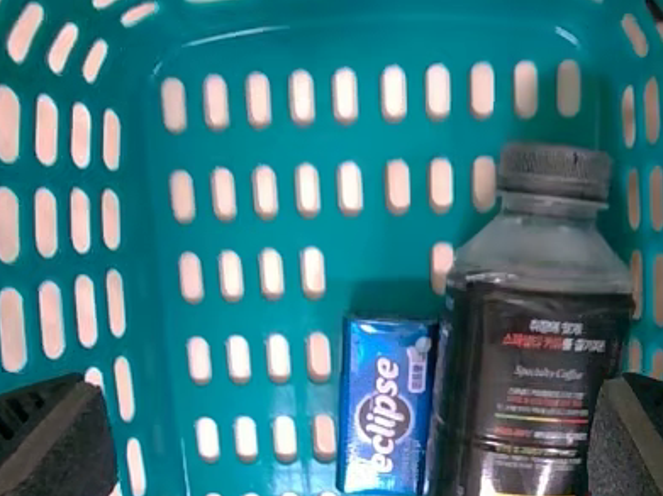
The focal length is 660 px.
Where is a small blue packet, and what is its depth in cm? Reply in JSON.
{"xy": [385, 405], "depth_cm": 27.3}
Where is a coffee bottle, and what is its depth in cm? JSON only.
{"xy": [526, 430], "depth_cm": 22.8}
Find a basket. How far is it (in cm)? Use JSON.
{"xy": [367, 33], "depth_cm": 26.7}
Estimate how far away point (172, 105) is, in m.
0.273
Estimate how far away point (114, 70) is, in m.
0.249
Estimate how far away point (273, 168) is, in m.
0.279
